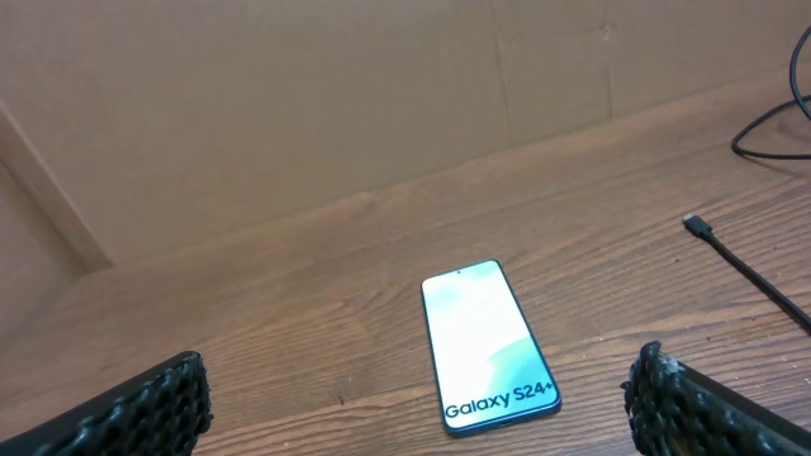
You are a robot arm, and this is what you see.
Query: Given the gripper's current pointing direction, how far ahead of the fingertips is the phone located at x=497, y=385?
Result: 12.6cm or so.
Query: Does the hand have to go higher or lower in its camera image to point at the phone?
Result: That's a move down.
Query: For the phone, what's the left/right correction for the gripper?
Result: 6.0cm right.
